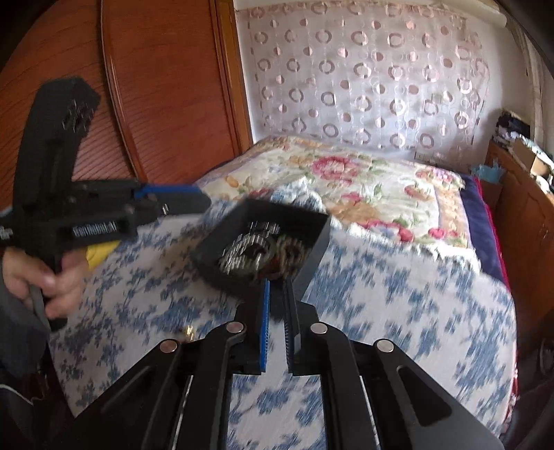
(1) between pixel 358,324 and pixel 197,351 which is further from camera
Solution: pixel 358,324
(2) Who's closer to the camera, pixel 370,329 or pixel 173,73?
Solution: pixel 370,329
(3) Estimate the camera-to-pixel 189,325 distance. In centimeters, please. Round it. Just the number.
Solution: 22
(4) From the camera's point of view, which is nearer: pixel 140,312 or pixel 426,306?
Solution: pixel 426,306
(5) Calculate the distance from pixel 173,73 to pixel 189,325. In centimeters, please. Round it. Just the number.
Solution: 112
